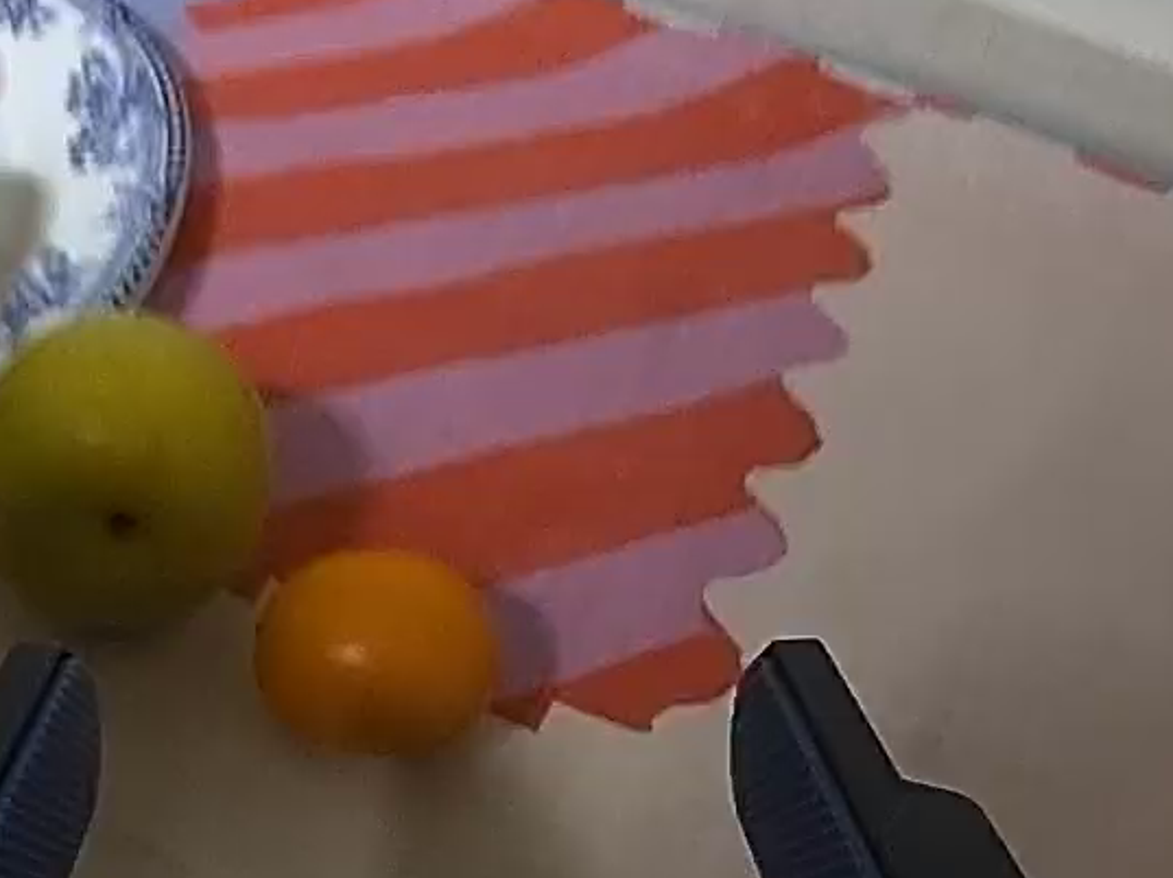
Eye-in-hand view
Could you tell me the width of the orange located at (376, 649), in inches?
Probably around 1.4 in.
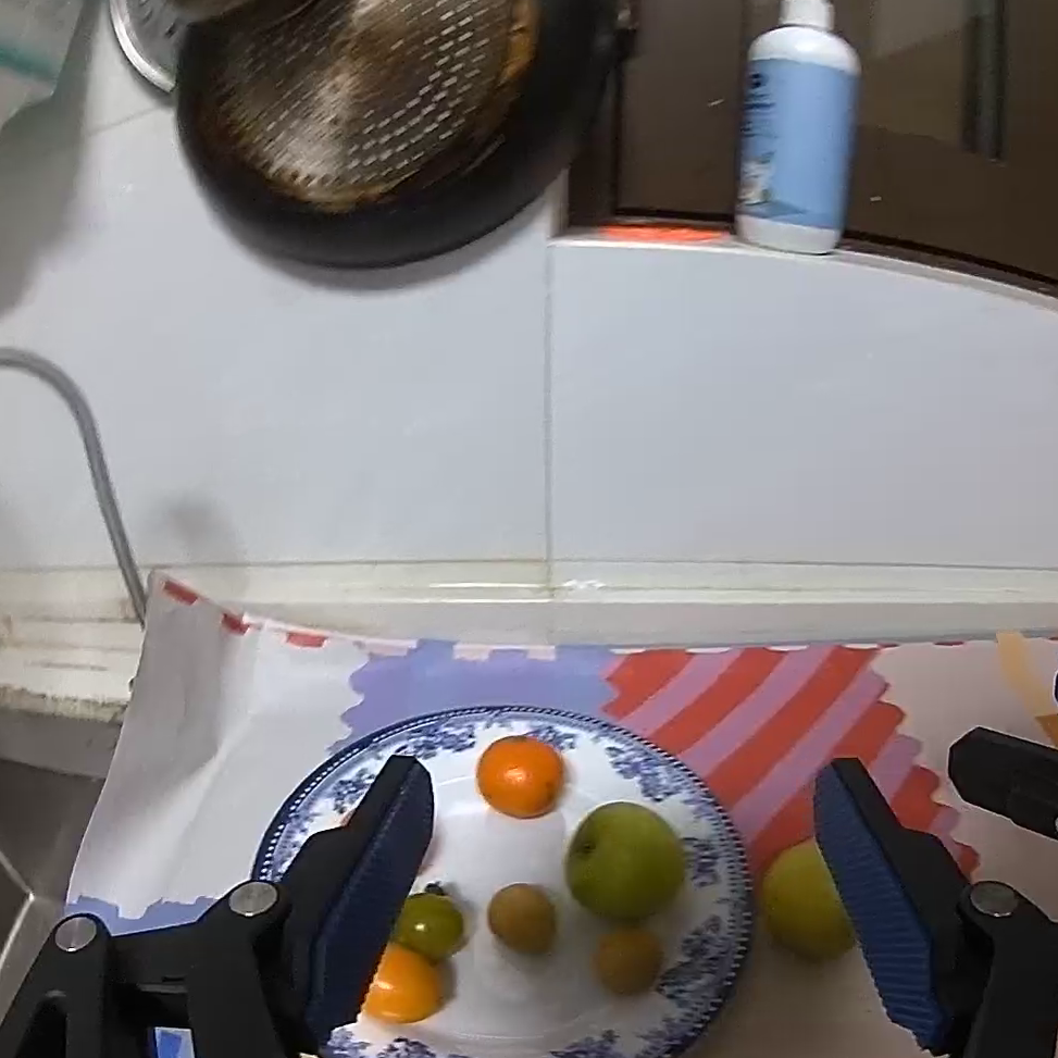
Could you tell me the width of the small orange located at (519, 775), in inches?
Probably around 1.5 in.
